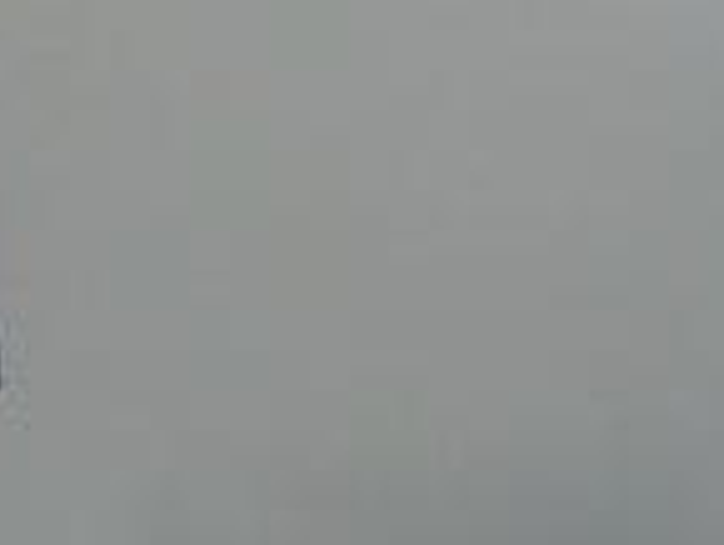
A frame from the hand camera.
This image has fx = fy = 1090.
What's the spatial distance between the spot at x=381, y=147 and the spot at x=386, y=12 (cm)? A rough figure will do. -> 8 cm
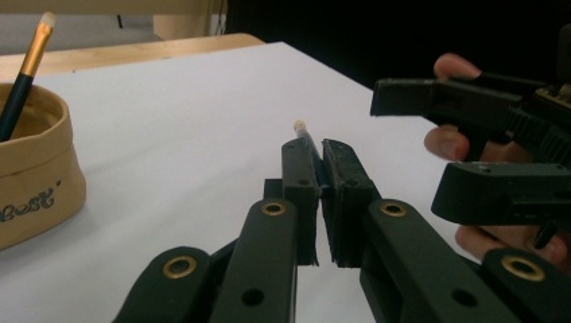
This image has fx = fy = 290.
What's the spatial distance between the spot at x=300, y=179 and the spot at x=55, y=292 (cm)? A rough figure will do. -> 18 cm
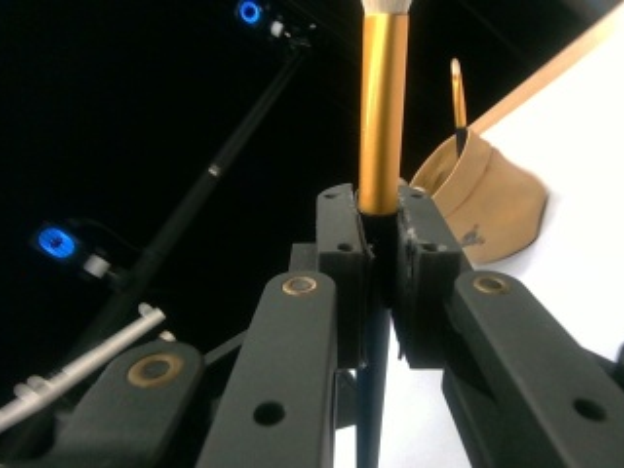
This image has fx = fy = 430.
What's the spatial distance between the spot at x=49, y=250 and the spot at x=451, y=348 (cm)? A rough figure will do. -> 119 cm
